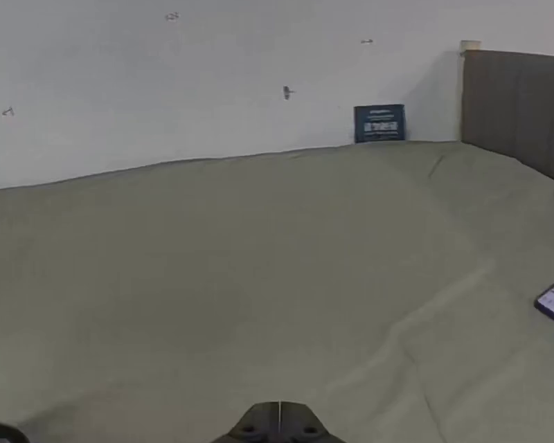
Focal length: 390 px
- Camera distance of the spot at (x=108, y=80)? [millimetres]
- approximately 1156 millimeters
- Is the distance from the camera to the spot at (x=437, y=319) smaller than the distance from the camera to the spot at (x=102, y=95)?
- yes
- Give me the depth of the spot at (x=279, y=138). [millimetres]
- approximately 1276 millimeters
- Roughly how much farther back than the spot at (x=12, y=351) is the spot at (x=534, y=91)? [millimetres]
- approximately 365 millimeters
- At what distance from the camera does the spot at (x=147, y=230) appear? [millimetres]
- approximately 741 millimeters
